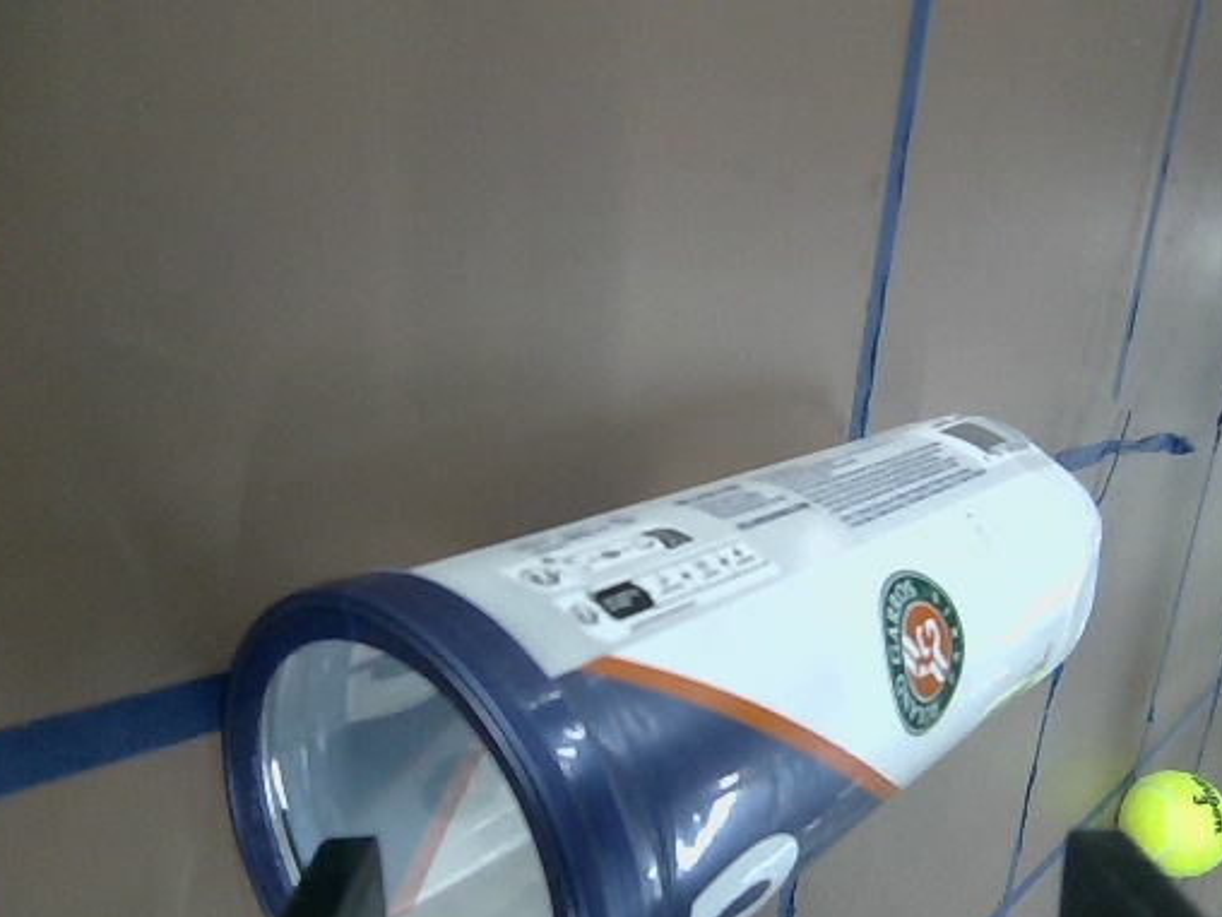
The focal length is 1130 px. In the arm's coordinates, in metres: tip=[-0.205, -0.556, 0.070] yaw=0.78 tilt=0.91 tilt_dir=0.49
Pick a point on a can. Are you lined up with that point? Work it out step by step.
Can: pixel (597, 728)
Going straight down, the gripper lands at: (721, 846)
Error right in the image ≈ -0.014 m
Error up in the image ≈ 0.023 m
Image right, in the arm's axes = (cos(yaw), sin(yaw)) = (cos(0.78), sin(0.78)) = (0.711, 0.703)
Image up, in the arm's axes = (-sin(yaw), cos(yaw)) = (-0.703, 0.711)
Move = error right × image right + error up × image up = -0.014 × (0.711, 0.703) + 0.023 × (-0.703, 0.711) = (-0.026, 0.007) m
New position = tip + move = (-0.205, -0.556) + (-0.026, 0.007) = (-0.231, -0.549) m
Distance to move = √((-0.026)² + 0.007²) = 0.027 m
Lined up (within 0.02 m)? 0.027 ≥ 0.02, so no
